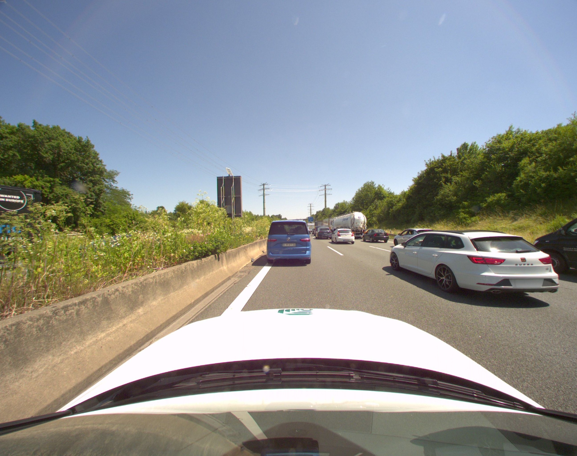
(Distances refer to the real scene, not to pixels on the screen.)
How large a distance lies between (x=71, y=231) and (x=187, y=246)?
9.90 feet

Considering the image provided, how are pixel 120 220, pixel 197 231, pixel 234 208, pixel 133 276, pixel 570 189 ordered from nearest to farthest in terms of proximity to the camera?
pixel 133 276 → pixel 197 231 → pixel 234 208 → pixel 570 189 → pixel 120 220

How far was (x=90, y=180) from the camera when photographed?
43.2 meters

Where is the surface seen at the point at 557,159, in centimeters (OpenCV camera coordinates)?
(2320, -581, 1889)

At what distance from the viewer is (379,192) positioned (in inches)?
2484

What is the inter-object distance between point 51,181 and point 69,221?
153 ft

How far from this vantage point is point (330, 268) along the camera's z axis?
8.01m

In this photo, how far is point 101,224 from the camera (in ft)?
89.2

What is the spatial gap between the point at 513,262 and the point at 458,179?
34.5m

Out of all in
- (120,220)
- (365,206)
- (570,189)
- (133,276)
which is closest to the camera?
(133,276)

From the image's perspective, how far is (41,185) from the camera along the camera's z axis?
32057 millimetres

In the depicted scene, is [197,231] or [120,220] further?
[120,220]

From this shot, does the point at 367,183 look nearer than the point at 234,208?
No

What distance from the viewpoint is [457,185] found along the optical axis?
29.6 metres

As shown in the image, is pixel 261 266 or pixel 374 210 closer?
pixel 261 266

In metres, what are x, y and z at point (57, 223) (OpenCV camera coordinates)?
(-2.90, -0.04, 2.66)

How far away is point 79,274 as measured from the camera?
2.80m

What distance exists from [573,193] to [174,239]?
93.9 feet

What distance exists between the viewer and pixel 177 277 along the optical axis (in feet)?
13.9

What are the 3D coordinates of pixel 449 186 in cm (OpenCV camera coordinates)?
(2138, -541, 2947)

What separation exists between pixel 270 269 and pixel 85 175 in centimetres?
5556

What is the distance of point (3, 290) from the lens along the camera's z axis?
2.09m

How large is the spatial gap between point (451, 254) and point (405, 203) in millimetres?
41649
